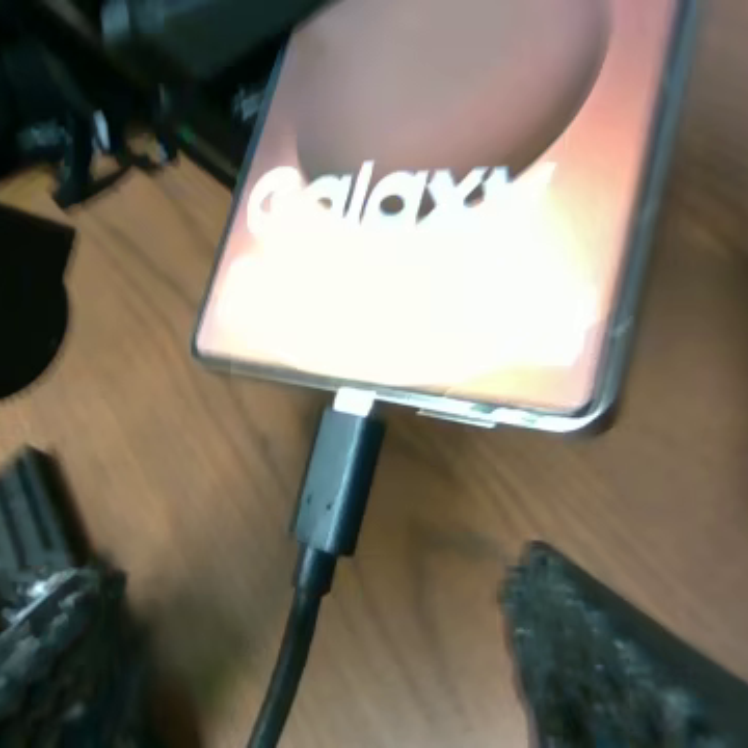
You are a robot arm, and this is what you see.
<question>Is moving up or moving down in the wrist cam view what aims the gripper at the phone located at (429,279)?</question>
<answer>up</answer>
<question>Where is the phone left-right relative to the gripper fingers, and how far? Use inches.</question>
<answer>right: 0.8 in</answer>
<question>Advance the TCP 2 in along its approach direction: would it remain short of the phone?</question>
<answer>no</answer>
